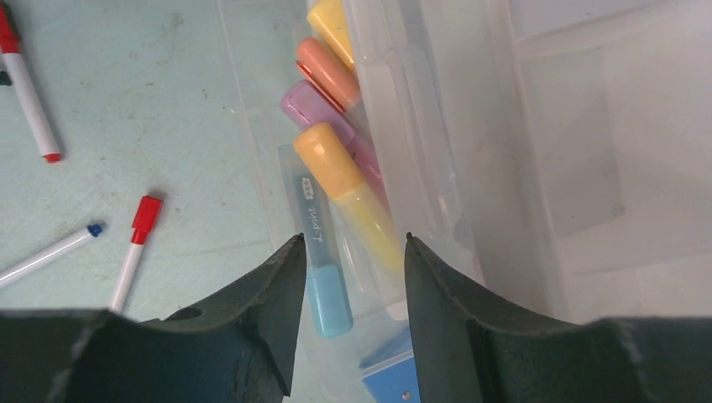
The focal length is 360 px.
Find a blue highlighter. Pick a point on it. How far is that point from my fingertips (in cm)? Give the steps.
Where the fingertips would meet: pixel (355, 242), depth ≈ 14.9 cm
Blue highlighter: pixel (307, 199), depth ≈ 21.0 cm
Ahead = object depth − fingertip depth = 21.0 − 14.9 = 6.1 cm
Right of the fingertips ≈ -2.8 cm
Down from the fingertips ≈ -1.8 cm
Distance = √(ahead² + right² + down²) = √(6.1² + (-2.8)² + (-1.8)²) = 6.9 cm
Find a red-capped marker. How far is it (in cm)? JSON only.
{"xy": [149, 207], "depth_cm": 25.6}
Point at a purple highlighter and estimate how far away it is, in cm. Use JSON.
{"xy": [310, 111], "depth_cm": 20.4}
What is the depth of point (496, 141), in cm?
9.8
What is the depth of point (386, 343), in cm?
32.5
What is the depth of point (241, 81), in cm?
28.1
